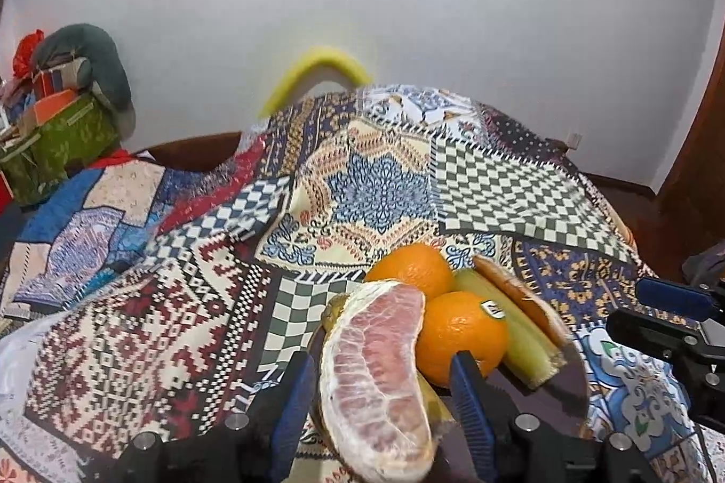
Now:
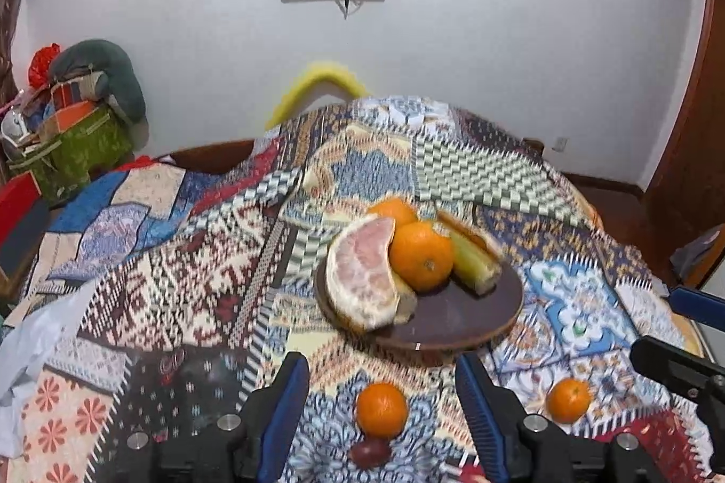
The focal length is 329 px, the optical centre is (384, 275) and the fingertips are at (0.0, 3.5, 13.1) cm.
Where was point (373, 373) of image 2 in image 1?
out of view
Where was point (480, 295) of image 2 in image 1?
[532, 389]
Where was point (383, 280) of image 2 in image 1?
[412, 411]
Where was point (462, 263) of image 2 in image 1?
[516, 354]
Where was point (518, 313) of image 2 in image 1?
[584, 424]
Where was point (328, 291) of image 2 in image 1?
[326, 427]
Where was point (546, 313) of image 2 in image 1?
[607, 406]
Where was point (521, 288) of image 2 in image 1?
[584, 379]
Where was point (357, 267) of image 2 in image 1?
[369, 385]
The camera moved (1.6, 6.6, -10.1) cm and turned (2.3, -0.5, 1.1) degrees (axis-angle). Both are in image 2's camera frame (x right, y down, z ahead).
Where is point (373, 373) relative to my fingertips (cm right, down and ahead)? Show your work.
Match in image 1: out of view, so can't triangulate
Depth ≈ 23.8 cm
Right of the camera ≈ -0.8 cm
Down from the camera ≈ 7.3 cm
Offset = (right, down, depth) - fingertips = (-0.8, 7.3, 23.8) - (0.0, 3.5, 13.1) = (-0.8, 3.8, 10.7) cm
Would closing now pinch that exact spot? no
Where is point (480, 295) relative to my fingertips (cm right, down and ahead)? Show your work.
Match in image 1: (532, 389)
Lens distortion: too large to triangulate
Depth ≈ 30.0 cm
Right of the camera ≈ 9.1 cm
Down from the camera ≈ 1.8 cm
Offset = (right, down, depth) - fingertips = (9.1, 1.8, 30.0) - (0.0, 3.5, 13.1) = (9.1, -1.7, 16.9) cm
Would closing now pinch that exact spot? no
